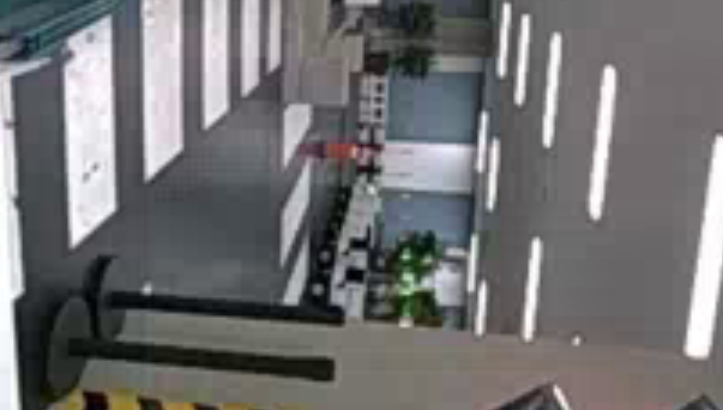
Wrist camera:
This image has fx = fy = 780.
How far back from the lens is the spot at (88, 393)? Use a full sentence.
From where the picture was taken, the spot at (88, 393) is about 2.55 meters away.
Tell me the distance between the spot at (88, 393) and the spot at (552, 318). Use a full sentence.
Taking depth into account, the spot at (88, 393) and the spot at (552, 318) are 6.20 meters apart.
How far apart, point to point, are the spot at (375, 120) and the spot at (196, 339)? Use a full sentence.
distance from the spot at (375, 120) to the spot at (196, 339) is roughly 10.40 meters
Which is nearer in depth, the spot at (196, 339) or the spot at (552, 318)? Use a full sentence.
Looking at the spot at (196, 339) and the spot at (552, 318), what sits nearer the lens is the spot at (196, 339).
